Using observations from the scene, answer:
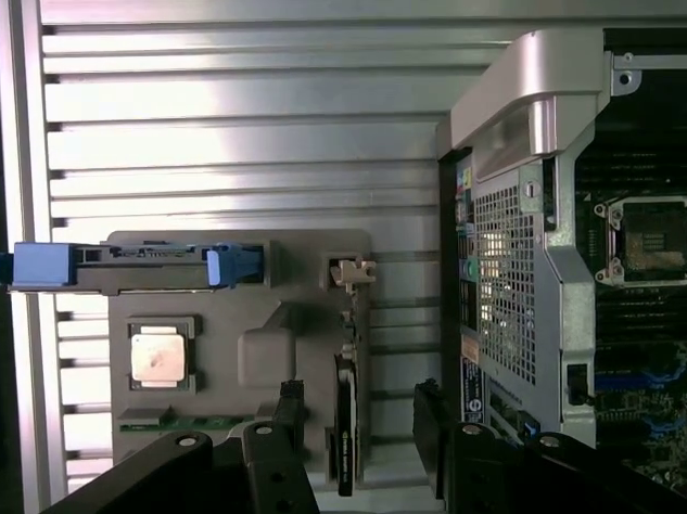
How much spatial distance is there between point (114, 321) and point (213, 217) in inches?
4.68

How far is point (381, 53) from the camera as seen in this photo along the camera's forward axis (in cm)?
36.3

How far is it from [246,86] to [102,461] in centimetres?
34.5

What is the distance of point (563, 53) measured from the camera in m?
0.199

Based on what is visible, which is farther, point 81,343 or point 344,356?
point 81,343

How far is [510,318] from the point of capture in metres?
0.257

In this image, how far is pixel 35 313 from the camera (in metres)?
0.357

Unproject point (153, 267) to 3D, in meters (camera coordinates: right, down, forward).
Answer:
(-0.093, 0.005, 0.207)

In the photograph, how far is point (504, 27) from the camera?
364mm

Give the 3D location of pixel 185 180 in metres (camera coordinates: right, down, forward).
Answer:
(-0.134, -0.065, 0.361)

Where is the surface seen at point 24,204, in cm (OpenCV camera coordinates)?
(-26.9, -4.4, 35.5)

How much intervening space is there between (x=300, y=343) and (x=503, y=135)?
0.729 ft

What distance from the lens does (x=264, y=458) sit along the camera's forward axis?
8.9cm

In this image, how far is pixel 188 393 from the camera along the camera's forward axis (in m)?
0.344

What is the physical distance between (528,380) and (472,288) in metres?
0.097

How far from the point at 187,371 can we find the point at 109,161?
0.621 feet

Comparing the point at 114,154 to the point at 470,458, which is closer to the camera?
the point at 470,458

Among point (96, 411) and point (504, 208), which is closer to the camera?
point (504, 208)

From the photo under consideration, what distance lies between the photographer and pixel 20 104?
35.5 centimetres

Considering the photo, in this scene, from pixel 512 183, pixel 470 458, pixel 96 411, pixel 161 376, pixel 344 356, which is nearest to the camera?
pixel 470 458

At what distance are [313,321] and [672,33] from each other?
0.945 feet

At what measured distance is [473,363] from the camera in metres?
0.353

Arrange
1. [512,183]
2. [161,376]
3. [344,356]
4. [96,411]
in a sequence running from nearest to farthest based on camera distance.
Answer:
[512,183], [344,356], [161,376], [96,411]
